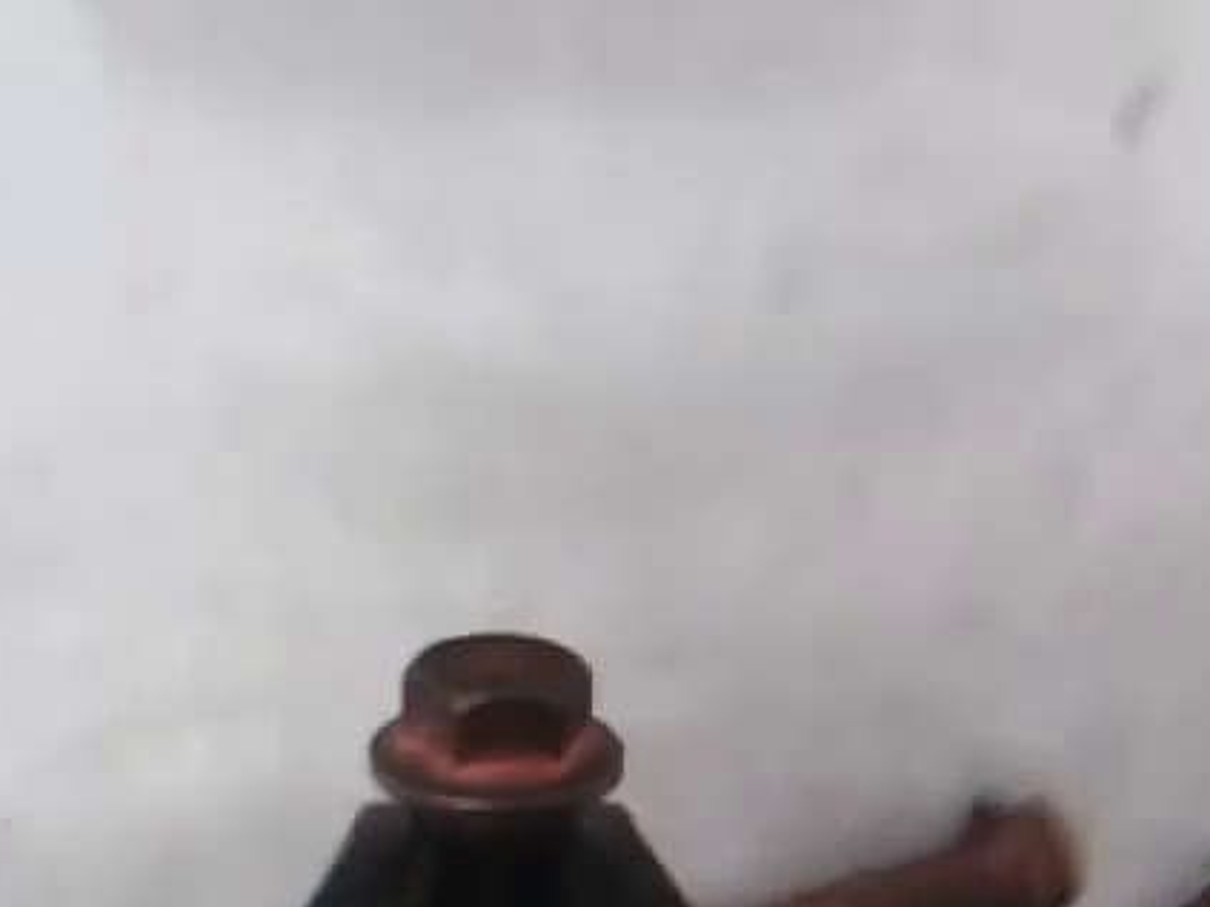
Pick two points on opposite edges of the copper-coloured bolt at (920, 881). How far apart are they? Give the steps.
Physical span ≈ 4.5 cm
Edge pixels: (767, 904), (1075, 859)
Apparent span = √((1075 - 767)² + (904 - 859)²) = 311 px
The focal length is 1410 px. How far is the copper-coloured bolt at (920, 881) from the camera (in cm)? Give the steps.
Distance = focal length · physical span / apparent span = 1410 · 4.5 / 311 = 20.4 cm
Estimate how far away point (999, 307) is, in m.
0.22
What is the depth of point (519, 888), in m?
0.11
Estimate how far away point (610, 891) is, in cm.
9.9
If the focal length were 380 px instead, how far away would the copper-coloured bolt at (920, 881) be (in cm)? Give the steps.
Distance = focal length · physical span / apparent span = 380 · 4.5 / 311 = 5.5 cm
